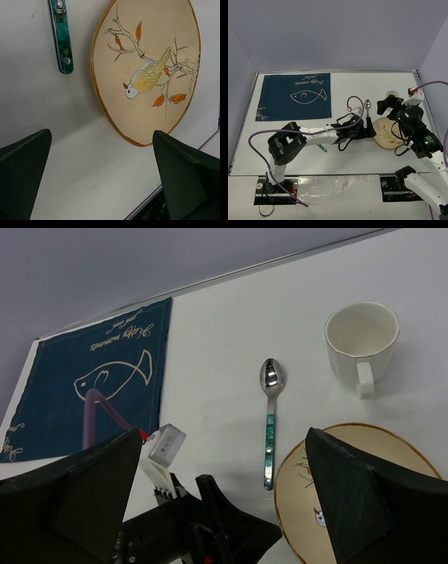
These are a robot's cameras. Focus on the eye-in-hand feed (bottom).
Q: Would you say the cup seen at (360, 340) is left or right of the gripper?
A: right
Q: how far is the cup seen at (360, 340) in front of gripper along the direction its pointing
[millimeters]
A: 229
